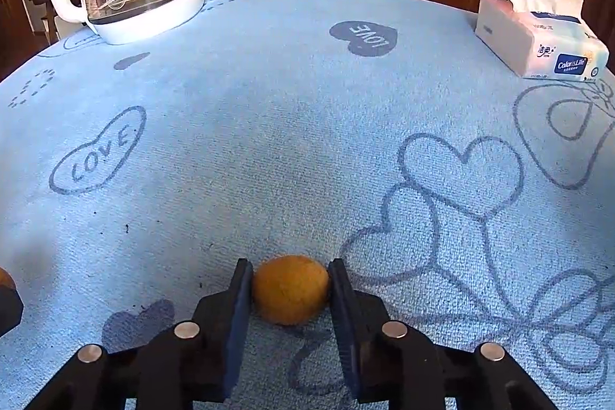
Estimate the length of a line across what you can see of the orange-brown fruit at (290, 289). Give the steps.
Real size ≈ 2.6 cm
Edges: (290, 254), (290, 326)
Size in the image = 326 − 254 = 72 px
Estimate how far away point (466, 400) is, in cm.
6.1
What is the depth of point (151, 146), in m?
0.18
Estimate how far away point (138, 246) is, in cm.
14.1
